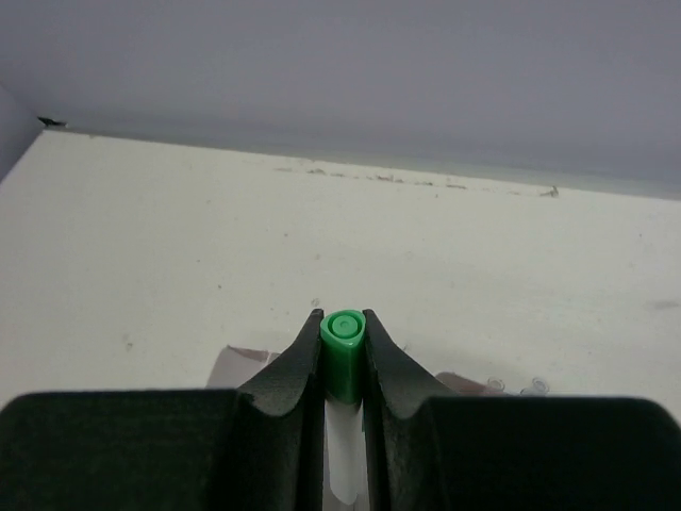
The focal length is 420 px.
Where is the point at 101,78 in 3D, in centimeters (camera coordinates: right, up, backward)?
(-29.2, 21.7, -48.8)

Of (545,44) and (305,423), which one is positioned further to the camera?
(545,44)

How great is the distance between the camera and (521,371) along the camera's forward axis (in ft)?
1.039

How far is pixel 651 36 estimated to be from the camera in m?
0.281

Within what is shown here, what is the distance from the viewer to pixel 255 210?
438 millimetres

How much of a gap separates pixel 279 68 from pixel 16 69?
1.243 ft

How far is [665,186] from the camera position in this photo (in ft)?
1.236

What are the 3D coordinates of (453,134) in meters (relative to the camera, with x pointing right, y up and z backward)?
(0.102, 0.124, -0.406)

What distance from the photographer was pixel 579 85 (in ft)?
1.070

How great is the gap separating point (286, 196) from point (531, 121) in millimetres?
245

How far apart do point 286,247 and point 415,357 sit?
0.163m

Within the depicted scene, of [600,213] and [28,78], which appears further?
[28,78]

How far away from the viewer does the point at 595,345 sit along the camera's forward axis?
0.316m

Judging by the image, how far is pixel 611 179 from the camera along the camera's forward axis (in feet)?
1.280

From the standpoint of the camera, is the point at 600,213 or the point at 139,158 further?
the point at 139,158

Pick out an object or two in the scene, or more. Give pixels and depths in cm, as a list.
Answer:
- green-capped pen (344,363): 12.1 cm

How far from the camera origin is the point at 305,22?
34.5 centimetres

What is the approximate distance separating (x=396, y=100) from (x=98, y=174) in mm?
376
